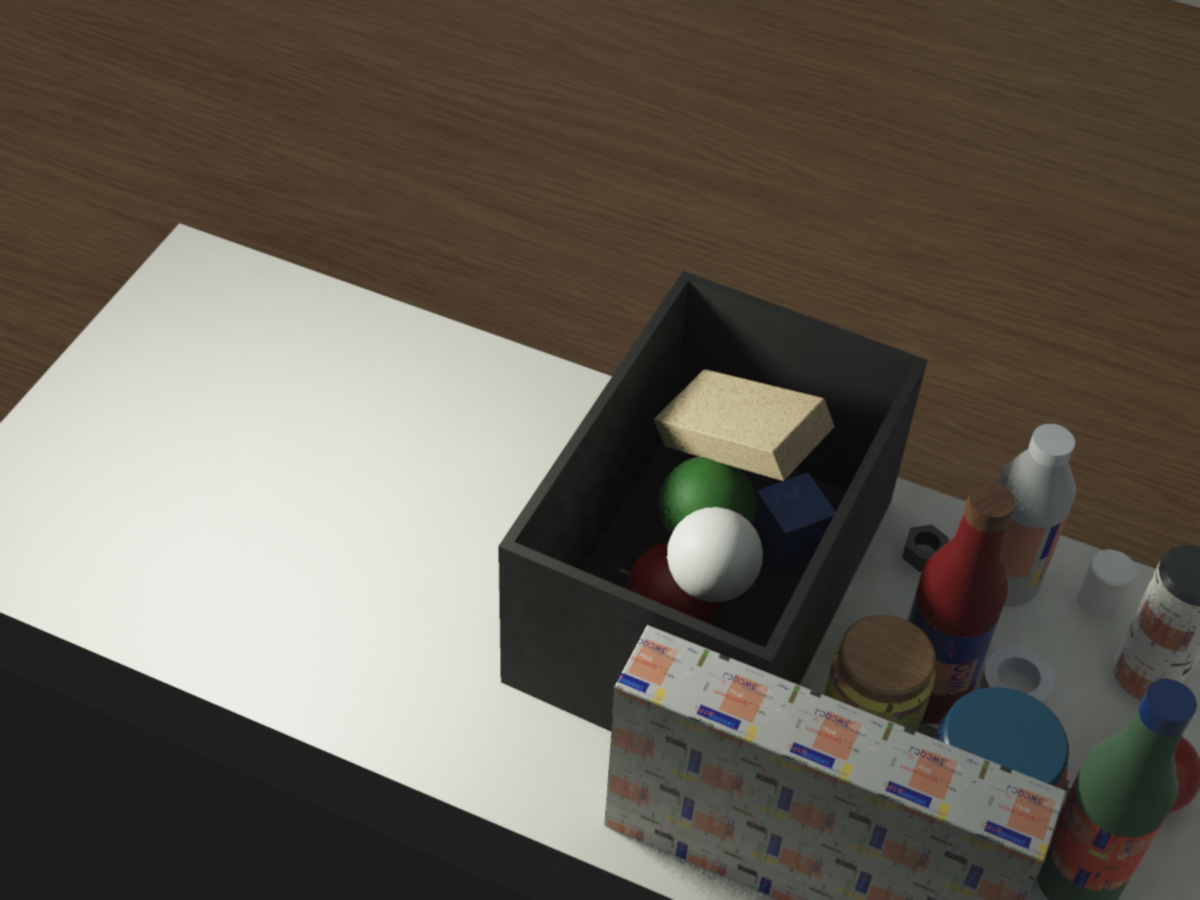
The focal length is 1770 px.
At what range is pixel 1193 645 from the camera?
126.9 centimetres

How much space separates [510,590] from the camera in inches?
48.24

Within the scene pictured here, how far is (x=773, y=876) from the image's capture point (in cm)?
119.7

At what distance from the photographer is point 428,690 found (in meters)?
1.317

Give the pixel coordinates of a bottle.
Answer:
[1118,800]

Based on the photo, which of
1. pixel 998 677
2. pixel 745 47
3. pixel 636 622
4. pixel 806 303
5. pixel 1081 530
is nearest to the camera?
pixel 636 622

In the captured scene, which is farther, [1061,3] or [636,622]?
[1061,3]

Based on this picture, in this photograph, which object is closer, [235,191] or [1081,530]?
[1081,530]

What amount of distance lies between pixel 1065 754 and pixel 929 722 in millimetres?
172

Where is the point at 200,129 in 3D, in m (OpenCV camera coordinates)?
(-0.711, -0.571, 3.156)

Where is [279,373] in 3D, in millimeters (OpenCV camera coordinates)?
(-274, -65, 1514)

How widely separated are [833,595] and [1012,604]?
0.529ft

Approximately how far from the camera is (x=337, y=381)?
4.957ft

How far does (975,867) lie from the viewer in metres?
1.080

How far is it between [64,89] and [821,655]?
2.332m

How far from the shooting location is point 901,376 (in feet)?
4.362

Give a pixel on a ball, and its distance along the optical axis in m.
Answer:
[715,554], 1.218 m

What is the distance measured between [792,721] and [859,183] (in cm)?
214.9

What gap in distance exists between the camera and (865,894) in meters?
1.161
